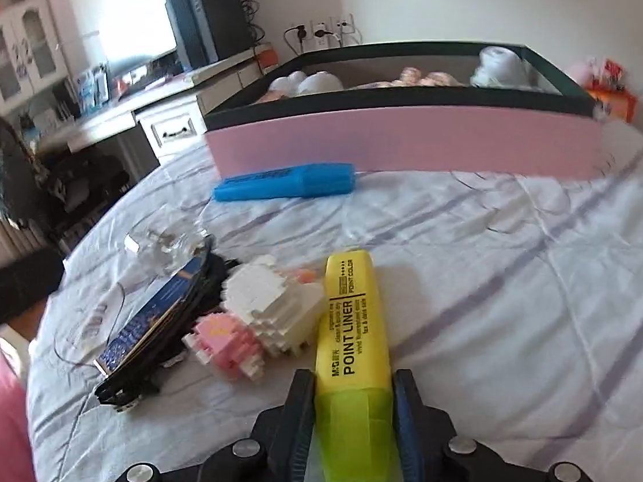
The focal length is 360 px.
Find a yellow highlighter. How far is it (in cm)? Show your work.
Location: (352, 352)
Edge pixels: (316, 370), (389, 369)
Size in pixels = √((389 − 316)² + (370 − 369)²) = 73 px
Real size ≈ 2.4 cm
Depth = focal length × real size / size in pixels = 360 × 2.4 / 73 = 11.8 cm
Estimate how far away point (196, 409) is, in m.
0.12
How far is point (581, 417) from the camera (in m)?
0.10
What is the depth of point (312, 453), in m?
0.11
